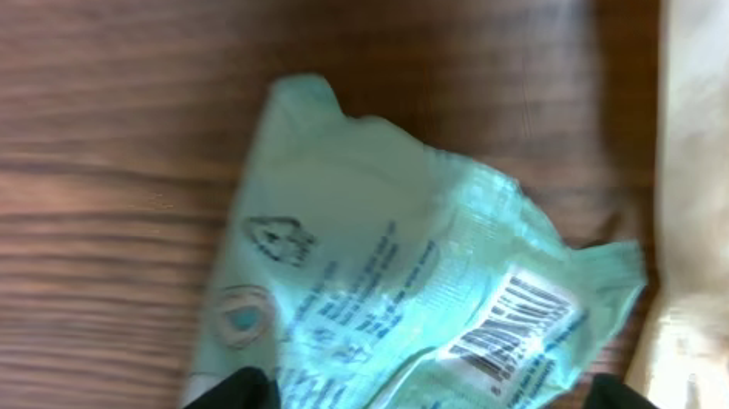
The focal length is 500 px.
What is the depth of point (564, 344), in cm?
10.8
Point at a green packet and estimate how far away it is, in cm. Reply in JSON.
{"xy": [403, 294], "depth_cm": 9.7}
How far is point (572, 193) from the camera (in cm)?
10.5
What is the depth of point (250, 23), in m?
0.095
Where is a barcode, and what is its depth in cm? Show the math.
Position in the image: (532, 304)
Opposite edges: (470, 375), (550, 283)
Span in the image = sqrt((550 - 470)^2 + (375 - 283)^2) = 122 px
Physical span: about 2.6 cm
Distance = focal length * physical span / span in the image = 500 * 2.6 / 122 = 10.7 cm
